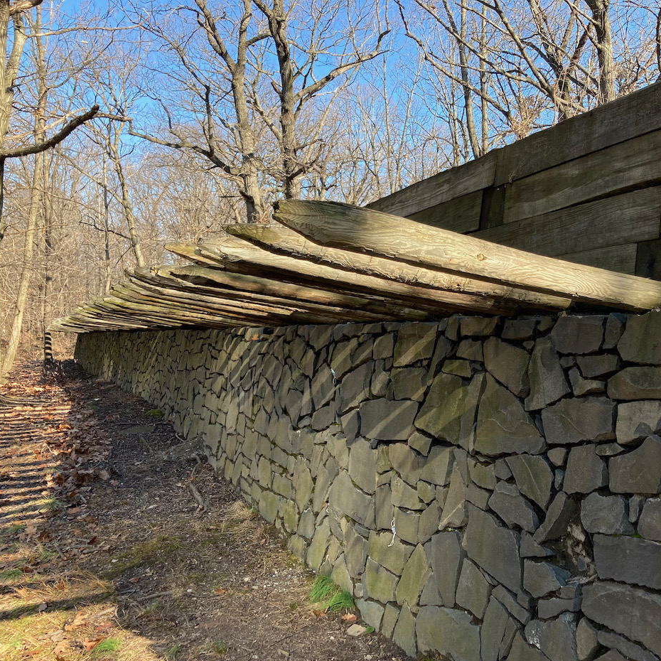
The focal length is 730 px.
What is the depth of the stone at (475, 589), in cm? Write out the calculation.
Edges: (465, 558), (480, 619)
Physical size ~ 25.4 cm
Apparent size = sqrt((480 - 465)**2 + (619 - 558)**2) = 63 px
Distance = focal length * physical size / apparent size = 730 * 25.4 / 63 = 294.3 cm
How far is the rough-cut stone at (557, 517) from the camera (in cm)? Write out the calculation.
Edges: (565, 493), (537, 543)
Physical size ~ 20.6 cm
Apparent size = sqrt((565 - 537)**2 + (543 - 493)**2) = 57 px
Distance = focal length * physical size / apparent size = 730 * 20.6 / 57 = 263.8 cm
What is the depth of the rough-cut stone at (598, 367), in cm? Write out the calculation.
Edges: (579, 367), (620, 363)
Physical size ~ 14.1 cm
Apparent size = sqrt((620 - 579)**2 + (367 - 363)**2) = 41 px
Distance = focal length * physical size / apparent size = 730 * 14.1 / 41 = 251.0 cm
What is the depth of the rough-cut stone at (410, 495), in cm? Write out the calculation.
Edges: (391, 481), (425, 507)
Physical size ~ 21.6 cm
Apparent size = sqrt((425 - 391)**2 + (507 - 481)**2) = 43 px
Distance = focal length * physical size / apparent size = 730 * 21.6 / 43 = 366.7 cm
